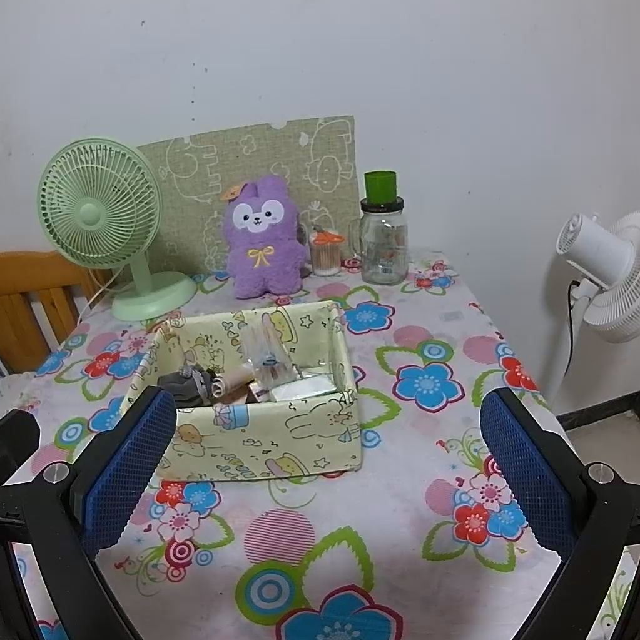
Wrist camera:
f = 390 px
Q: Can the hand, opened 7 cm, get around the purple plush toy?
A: no
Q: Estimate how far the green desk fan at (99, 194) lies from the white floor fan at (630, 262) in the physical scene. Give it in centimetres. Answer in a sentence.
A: A string stretched from the white floor fan at (630, 262) to the green desk fan at (99, 194) would measure 93.3 cm.
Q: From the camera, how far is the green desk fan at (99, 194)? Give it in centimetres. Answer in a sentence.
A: The green desk fan at (99, 194) has a depth from the camera of 48.2 cm.
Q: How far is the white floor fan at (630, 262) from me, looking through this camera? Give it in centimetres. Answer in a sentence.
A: Looking through the camera, the white floor fan at (630, 262) is about 57.9 cm away.
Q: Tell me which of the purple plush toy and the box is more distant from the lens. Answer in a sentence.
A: Of the two, the purple plush toy and the box, the farther is the purple plush toy.
